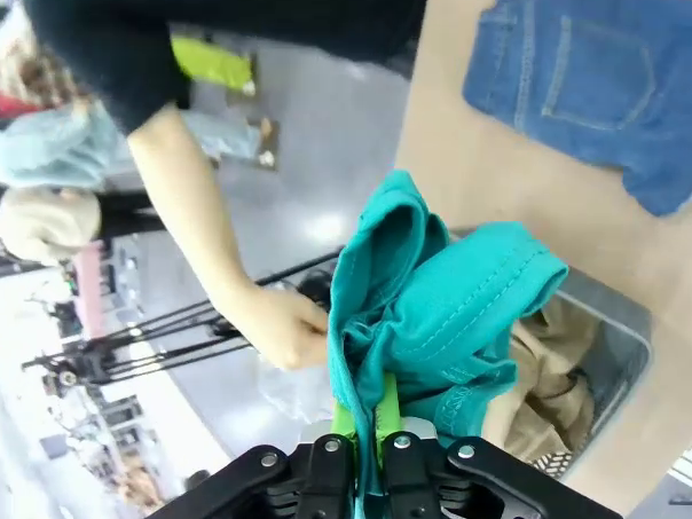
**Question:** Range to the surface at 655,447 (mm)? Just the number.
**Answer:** 411

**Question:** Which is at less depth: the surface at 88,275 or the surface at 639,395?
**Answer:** surface at 639,395

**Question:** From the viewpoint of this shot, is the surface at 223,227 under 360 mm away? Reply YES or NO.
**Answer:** NO

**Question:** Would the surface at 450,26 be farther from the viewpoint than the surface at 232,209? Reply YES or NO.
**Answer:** NO

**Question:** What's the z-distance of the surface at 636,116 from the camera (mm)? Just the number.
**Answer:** 354

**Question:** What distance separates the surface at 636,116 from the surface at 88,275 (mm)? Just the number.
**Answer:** 4660

